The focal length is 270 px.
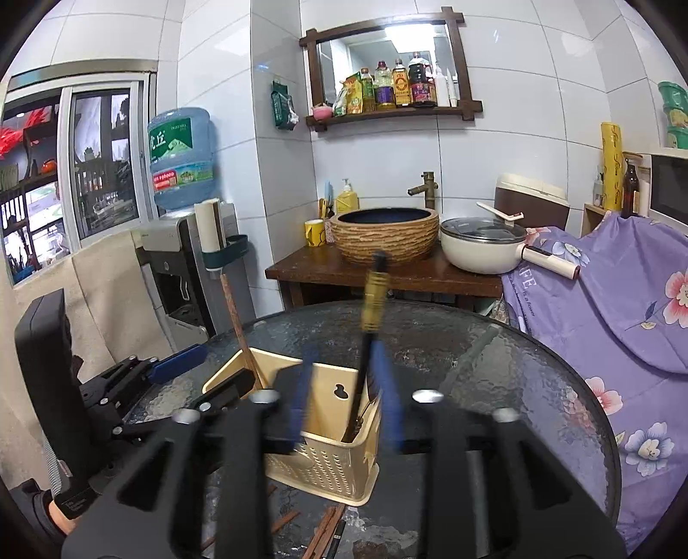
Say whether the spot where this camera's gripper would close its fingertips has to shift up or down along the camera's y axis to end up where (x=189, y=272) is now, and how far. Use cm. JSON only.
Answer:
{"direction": "up", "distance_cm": 5.3}

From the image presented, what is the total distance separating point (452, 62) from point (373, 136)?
0.52 meters

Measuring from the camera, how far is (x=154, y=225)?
2.619 feet

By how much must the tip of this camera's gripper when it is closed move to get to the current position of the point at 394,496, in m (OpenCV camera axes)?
(0.055, 0.201, 0.081)

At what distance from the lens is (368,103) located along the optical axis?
92.4 centimetres

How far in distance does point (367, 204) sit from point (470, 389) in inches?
38.52

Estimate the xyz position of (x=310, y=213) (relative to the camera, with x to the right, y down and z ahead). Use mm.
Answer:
(-154, -300, 1211)

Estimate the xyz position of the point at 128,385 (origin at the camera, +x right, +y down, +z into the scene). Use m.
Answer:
(-0.155, 0.078, 0.132)

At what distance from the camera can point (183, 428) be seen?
0.06 m

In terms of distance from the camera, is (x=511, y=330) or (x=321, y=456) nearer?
(x=321, y=456)

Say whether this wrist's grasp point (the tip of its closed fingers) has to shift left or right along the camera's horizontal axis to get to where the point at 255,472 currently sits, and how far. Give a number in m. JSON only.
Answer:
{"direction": "left", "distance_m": 0.022}

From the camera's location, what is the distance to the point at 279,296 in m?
1.05

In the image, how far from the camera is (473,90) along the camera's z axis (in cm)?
79.6

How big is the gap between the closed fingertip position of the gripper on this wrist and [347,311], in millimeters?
482

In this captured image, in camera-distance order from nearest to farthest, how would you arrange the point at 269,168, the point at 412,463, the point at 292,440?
the point at 292,440
the point at 412,463
the point at 269,168

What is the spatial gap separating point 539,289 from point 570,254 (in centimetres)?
13.5

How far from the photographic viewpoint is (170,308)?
98.0 cm

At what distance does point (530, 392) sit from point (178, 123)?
46.66 inches

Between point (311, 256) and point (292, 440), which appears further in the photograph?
point (311, 256)

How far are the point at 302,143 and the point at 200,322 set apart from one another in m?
0.88

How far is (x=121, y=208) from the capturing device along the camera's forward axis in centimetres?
81.0

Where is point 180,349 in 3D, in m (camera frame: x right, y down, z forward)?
(-0.772, 0.340, 1.051)

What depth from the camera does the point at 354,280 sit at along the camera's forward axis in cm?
81.6

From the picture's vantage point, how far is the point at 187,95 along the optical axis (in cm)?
84.5

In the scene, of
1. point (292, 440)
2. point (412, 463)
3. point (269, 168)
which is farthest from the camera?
point (269, 168)

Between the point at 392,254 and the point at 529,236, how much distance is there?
1.460ft
